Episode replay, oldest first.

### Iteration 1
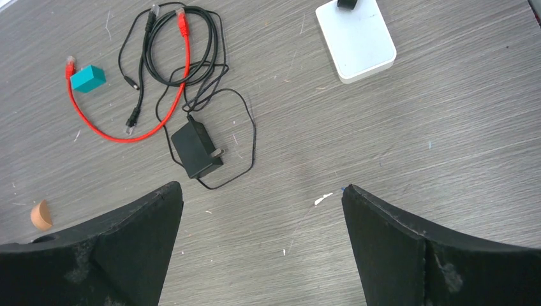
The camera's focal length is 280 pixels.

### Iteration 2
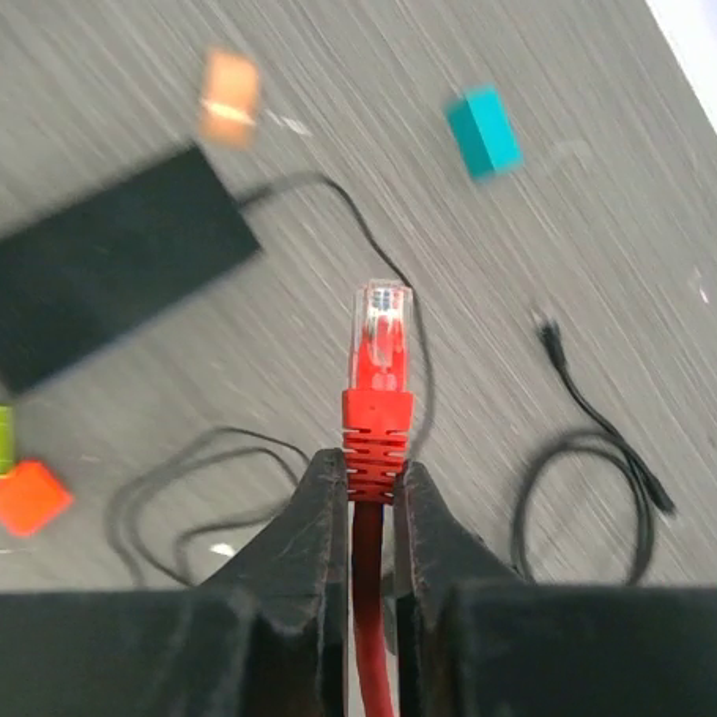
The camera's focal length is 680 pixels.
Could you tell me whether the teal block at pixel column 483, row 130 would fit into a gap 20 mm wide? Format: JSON {"estimate": false}
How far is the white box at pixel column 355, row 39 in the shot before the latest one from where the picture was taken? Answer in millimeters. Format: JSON {"estimate_mm": 336}
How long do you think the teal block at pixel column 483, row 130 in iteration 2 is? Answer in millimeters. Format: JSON {"estimate_mm": 55}
